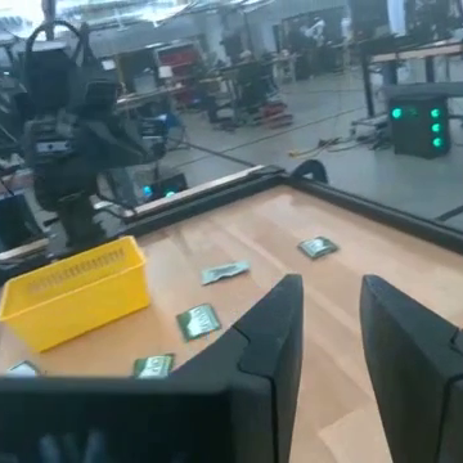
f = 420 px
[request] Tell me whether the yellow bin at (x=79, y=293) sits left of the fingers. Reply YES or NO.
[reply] YES
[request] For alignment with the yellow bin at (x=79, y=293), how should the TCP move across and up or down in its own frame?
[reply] left by 23.5 cm, down by 16.0 cm
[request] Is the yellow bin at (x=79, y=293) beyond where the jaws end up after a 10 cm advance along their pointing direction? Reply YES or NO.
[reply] YES
